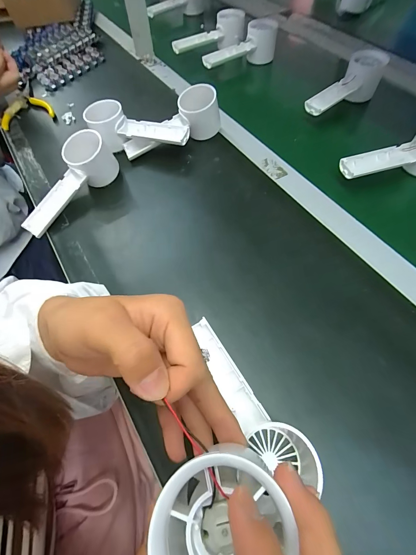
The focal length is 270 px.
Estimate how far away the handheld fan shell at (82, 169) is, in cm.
36.9
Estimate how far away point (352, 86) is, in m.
0.402
